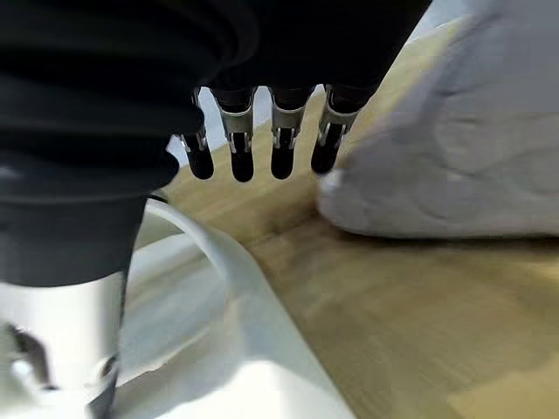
Q1. So how far away from us is point (519, 254) in this picture?
A1. Around 4.6 inches.

Q2. Can you tell how far point (423, 84) is from the camera?
A2. It's 4.8 inches away.

Q3. Guess how far point (457, 236) is from the lens.
A3. Its depth is about 5.2 inches.

Q4. Okay, point (26, 315) versus point (526, 112): which one's closer to the camera?
A4. Point (26, 315) is closer to the camera.

Q5. What depth does the camera see point (136, 115) at?
A5. It's 1.9 inches away.

